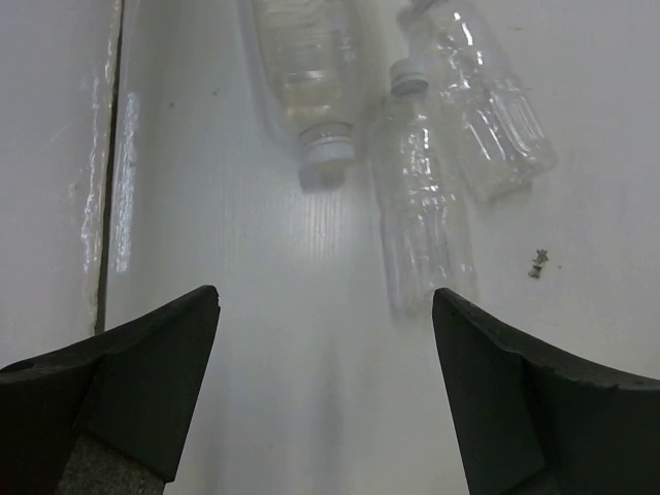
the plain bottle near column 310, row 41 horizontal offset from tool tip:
left: 2.3 cm
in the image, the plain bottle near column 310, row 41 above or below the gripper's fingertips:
above
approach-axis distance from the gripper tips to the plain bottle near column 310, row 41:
30.6 cm
